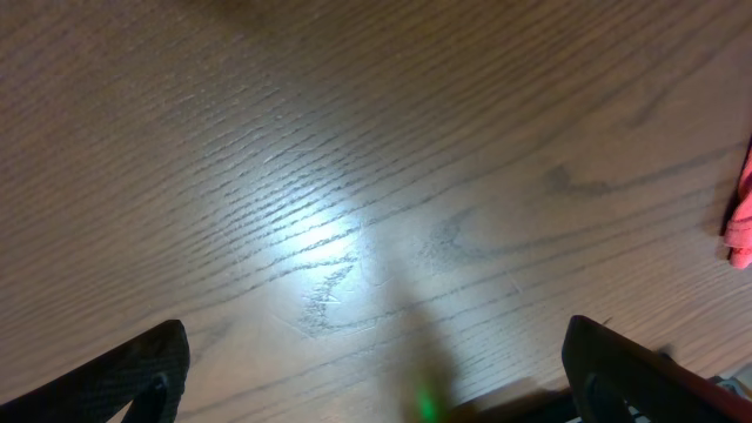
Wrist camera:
Is the target, the fabric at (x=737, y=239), left or right of where the fingers are? Right
Distance of the fabric from the lens? (Unit: centimetres) Roughly is fine. Write numbers in words. Twenty-four centimetres
